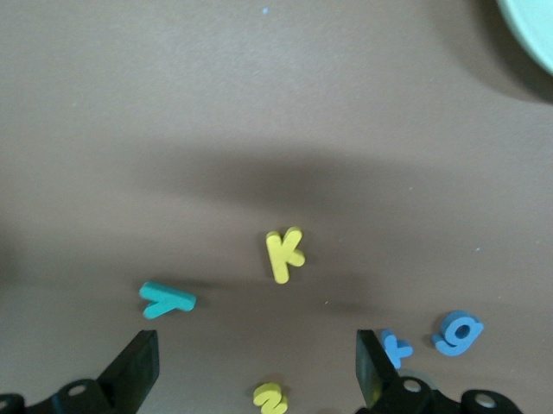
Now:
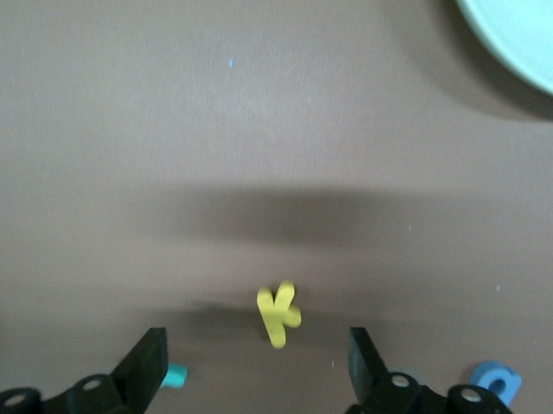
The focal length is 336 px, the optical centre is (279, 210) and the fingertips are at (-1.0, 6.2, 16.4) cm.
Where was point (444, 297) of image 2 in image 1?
[430, 254]
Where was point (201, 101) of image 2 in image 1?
[233, 45]
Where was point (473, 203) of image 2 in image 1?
[469, 173]
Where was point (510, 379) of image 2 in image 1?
[474, 326]
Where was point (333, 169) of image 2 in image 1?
[349, 127]
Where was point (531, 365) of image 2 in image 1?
[494, 315]
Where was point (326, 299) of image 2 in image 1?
[328, 245]
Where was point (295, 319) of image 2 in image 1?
[298, 260]
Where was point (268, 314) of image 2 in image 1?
[275, 253]
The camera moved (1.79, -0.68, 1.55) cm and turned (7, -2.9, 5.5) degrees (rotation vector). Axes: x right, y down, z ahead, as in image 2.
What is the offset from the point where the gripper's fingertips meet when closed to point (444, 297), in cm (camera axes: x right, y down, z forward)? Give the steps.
Same point in image 1: (430, 254)
Lens distortion: small
Without the rotation = (430, 254) rotated by (-7, 2.9, -5.5) degrees = (460, 282)
Disparity in x = 460 - 444 = 16 px
Pixels from centre = 460 - 279 = 181 px
Depth = (focal length · move right - pixels from centre · move ahead) / disparity = (336 · 1.79 - 181 · 1.55) / 16 = (601.44 - 280.55) / 16 = 320.89 / 16 = 20.1 cm
Right of the camera = (x - centre x) · depth / focal length = (444 - 279) · 20.1 / 336 = 9.9 cm
Down from the camera = (y - centre y) · depth / focal length = (297 - 210) · 20.1 / 336 = 5.2 cm
Offset = (right, down, depth) - fingertips = (9.9, 5.2, 20.1) - (-1.0, 6.2, 16.4) = (10.9, -1.0, 3.7) cm
Between the fingers? no
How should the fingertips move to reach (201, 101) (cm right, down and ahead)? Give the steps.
Same point in image 1: (233, 45)
Lens distortion: small
Without the rotation = (233, 45) rotated by (-7, 2.9, -5.5) degrees = (239, 98)
Disparity in x = 239 - 201 = 38 px
Pixels from centre = 239 - 279 = -40 px
Depth = (focal length · move right - pixels from centre · move ahead) / disparity = (336 · 1.79 - (-40) · 1.55) / 38 = (601.44 - (-62)) / 38 = 663.44 / 38 = 17.5 cm
Right of the camera = (x - centre x) · depth / focal length = (201 - 279) · 17.5 / 336 = -4.1 cm
Down from the camera = (y - centre y) · depth / focal length = (101 - 210) · 17.5 / 336 = -5.7 cm
Offset = (right, down, depth) - fingertips = (-4.1, -5.7, 17.5) - (-1.0, 6.2, 16.4) = (-3.1, -11.9, 1.1) cm
Between the fingers? no
